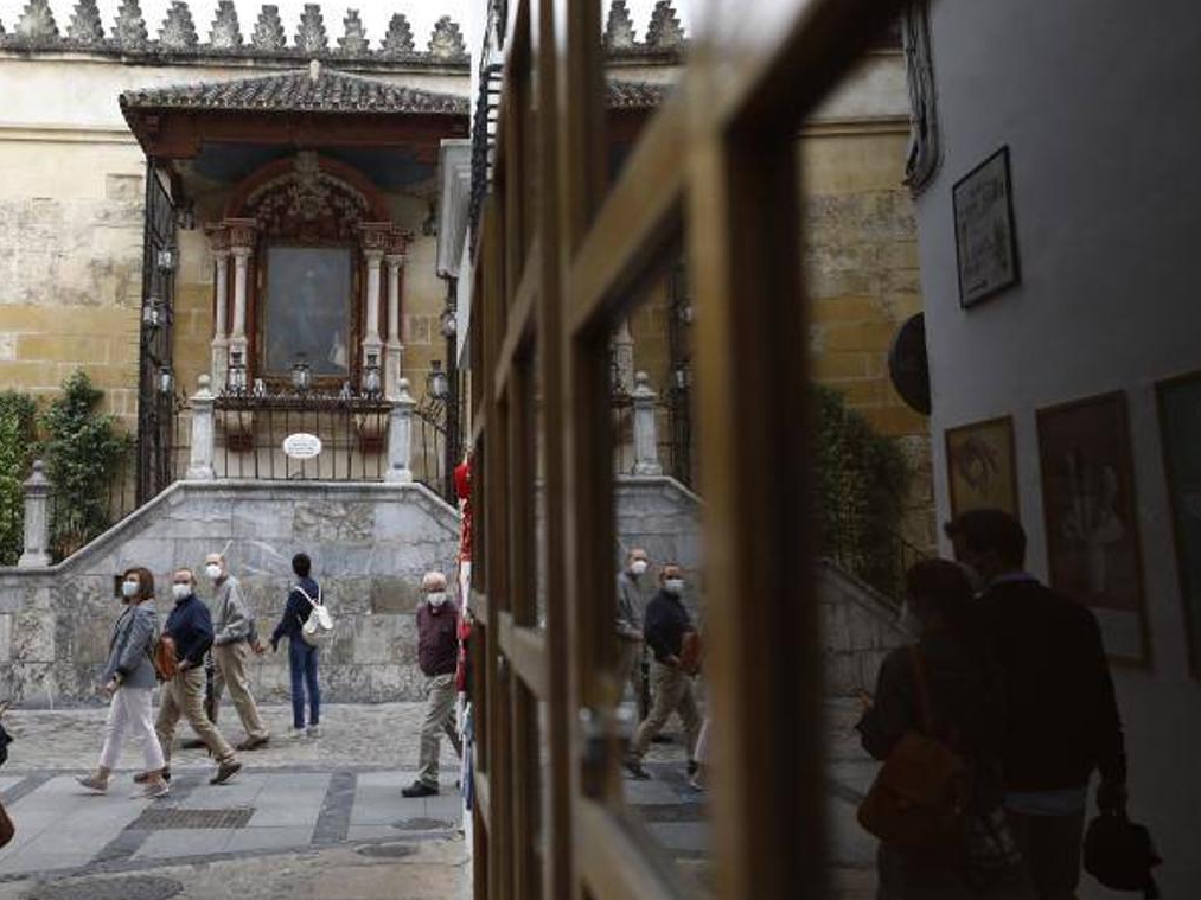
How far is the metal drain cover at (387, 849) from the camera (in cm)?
596.5
